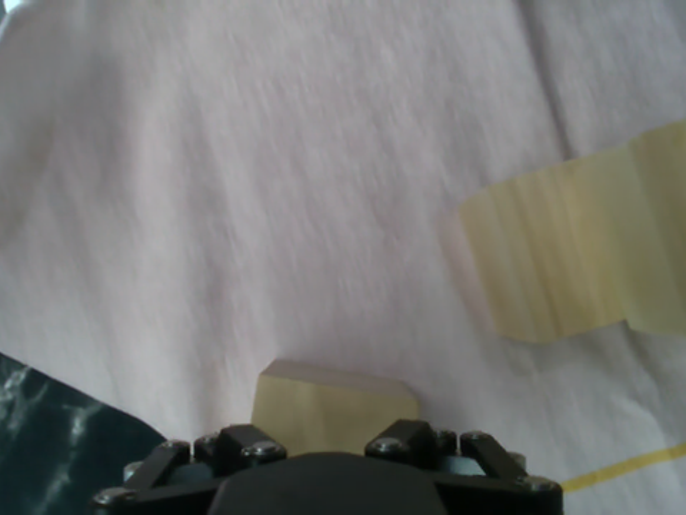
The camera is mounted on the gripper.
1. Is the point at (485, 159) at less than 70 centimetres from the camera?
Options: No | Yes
Yes
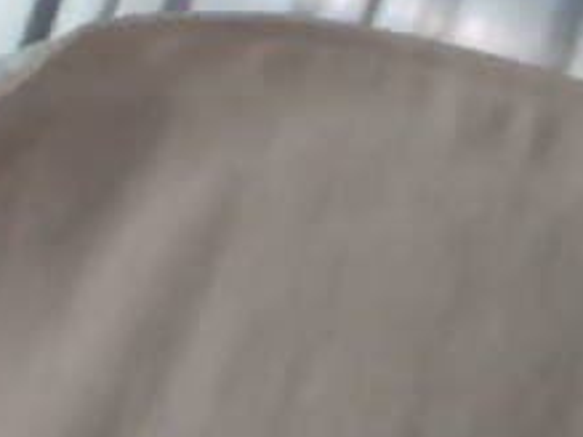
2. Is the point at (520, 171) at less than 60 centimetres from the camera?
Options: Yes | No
Yes
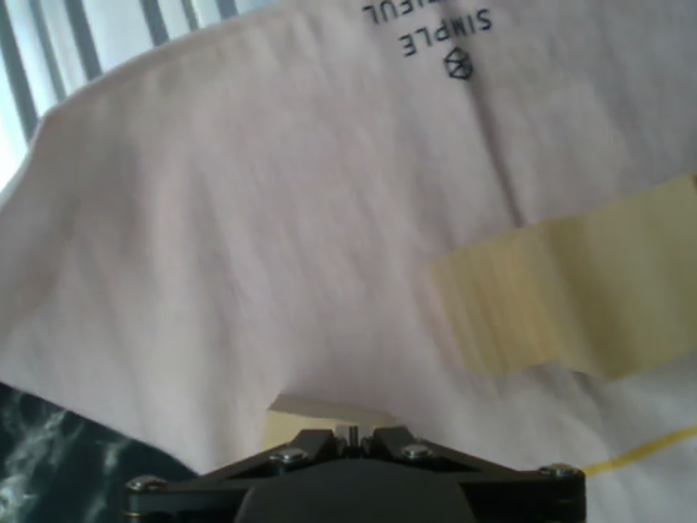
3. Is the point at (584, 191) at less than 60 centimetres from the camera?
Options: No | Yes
Yes
